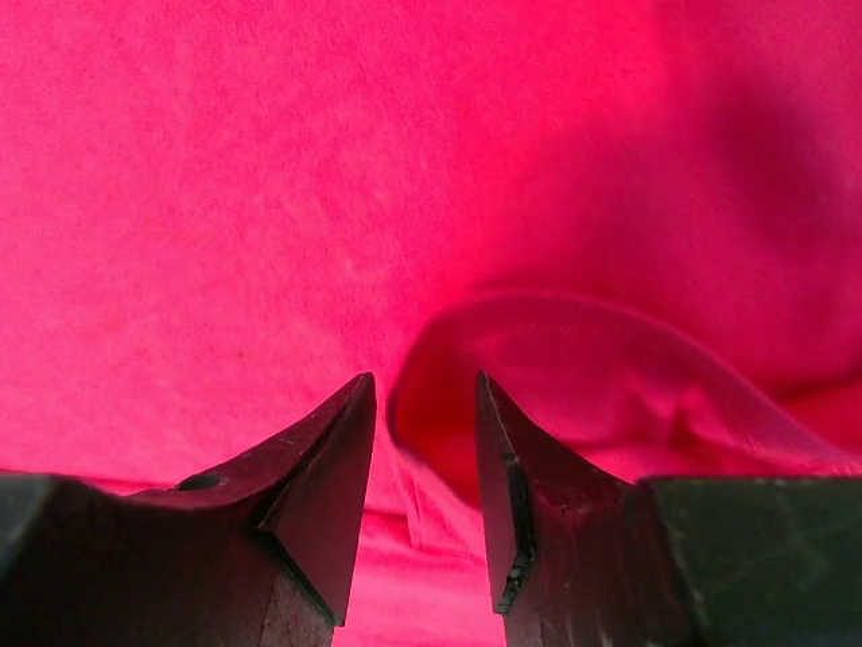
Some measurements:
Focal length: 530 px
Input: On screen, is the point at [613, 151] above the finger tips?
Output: yes
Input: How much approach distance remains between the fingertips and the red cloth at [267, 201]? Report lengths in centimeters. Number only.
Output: 4.7
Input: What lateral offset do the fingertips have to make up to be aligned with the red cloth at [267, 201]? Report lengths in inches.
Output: left by 1.9
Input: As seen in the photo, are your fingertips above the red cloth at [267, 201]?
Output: no
